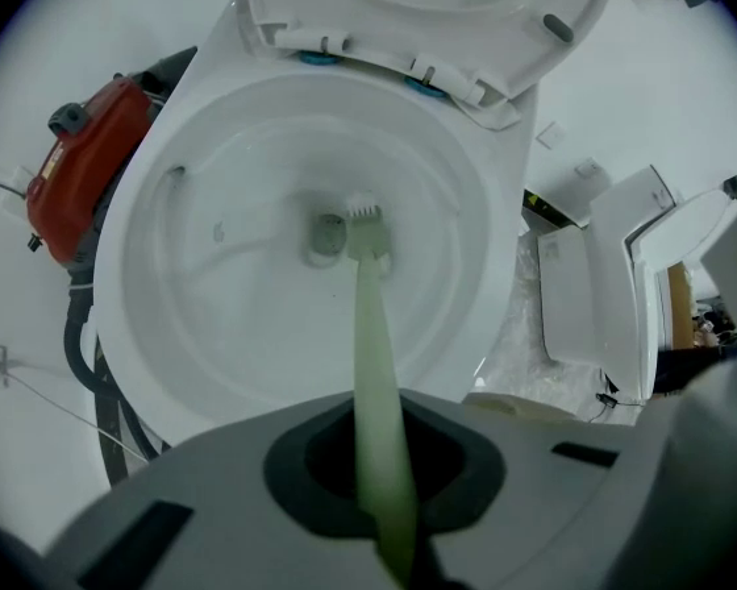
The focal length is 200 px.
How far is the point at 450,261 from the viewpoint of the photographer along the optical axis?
0.653 ft

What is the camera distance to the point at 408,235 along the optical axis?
9.01 inches

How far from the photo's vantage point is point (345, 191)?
28.8cm

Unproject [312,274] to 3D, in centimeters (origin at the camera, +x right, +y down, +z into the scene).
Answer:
(-7.8, -2.9, 27.2)

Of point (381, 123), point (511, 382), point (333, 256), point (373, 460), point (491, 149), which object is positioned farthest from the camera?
point (511, 382)

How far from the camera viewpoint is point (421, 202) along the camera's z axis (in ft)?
0.727

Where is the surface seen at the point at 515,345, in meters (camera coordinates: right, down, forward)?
(0.504, 0.176, 0.578)

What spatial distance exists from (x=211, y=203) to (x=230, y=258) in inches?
2.68

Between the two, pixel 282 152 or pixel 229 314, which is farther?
pixel 282 152

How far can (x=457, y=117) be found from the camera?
16.6cm

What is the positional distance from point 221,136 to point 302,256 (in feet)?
0.617

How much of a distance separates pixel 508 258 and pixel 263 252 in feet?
0.830

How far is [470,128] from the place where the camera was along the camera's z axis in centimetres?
16.7

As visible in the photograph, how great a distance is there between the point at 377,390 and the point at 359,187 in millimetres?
270

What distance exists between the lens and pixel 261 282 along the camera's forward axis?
0.207 m

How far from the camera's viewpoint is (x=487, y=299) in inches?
5.07

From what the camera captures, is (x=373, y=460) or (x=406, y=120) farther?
(x=406, y=120)

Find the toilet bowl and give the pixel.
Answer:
[215,353]
